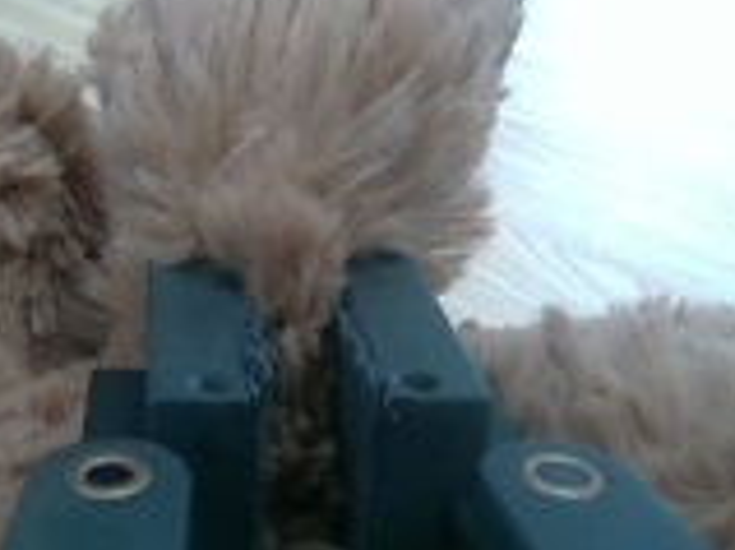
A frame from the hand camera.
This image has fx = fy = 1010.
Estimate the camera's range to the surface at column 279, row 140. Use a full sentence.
Looking through the camera, the surface at column 279, row 140 is about 9.5 cm away.

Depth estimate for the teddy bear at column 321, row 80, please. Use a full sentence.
The depth of the teddy bear at column 321, row 80 is 9.7 cm.

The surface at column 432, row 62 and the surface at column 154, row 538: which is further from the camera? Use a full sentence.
Between the surface at column 154, row 538 and the surface at column 432, row 62, the one that lies farther from the camera is the surface at column 432, row 62.

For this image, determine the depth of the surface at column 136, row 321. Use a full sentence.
The estimated depth of the surface at column 136, row 321 from the camera is 9.9 cm.

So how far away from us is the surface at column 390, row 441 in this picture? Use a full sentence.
From the lens, the surface at column 390, row 441 is about 7.9 cm away.

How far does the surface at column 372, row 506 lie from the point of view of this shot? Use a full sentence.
The camera sees the surface at column 372, row 506 at a depth of 8.1 cm.

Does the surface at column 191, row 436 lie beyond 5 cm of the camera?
Yes.

